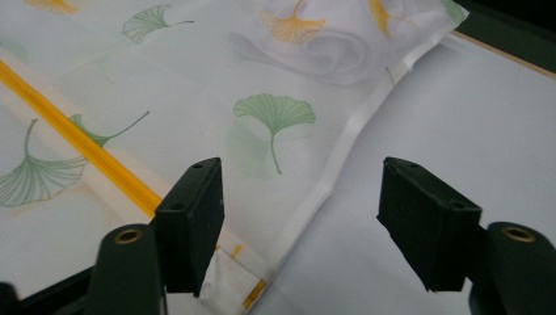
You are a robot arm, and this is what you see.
the spot at (361, 184) ↔ the hem seen at (315, 197) distance: 0.04 m.
